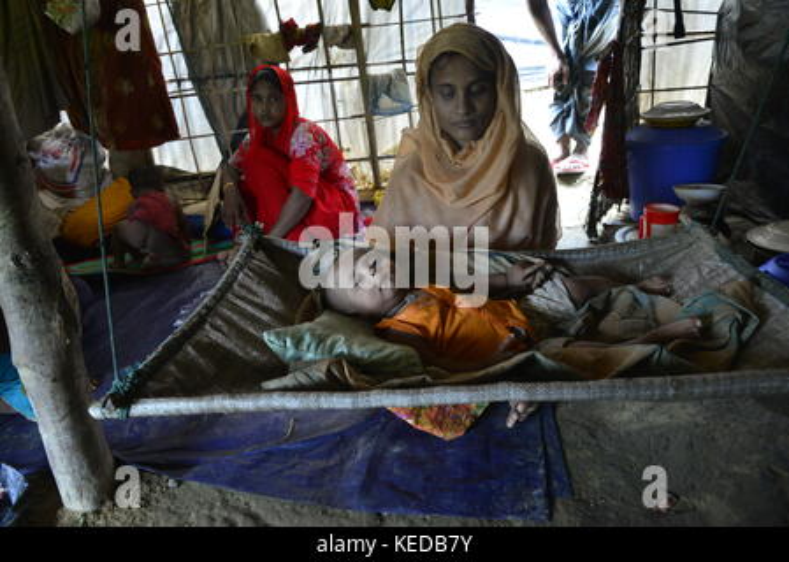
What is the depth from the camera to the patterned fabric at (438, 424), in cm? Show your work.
Edge pixels: (387, 409), (489, 404)
True size across the line of sight ≈ 32.1 cm
Apparent size = √((489 - 387)² + (409 - 404)²) = 102 px
Focal length ≈ 630 px
Distance = focal length · true size / apparent size = 630 · 32.1 / 102 = 198.3 cm
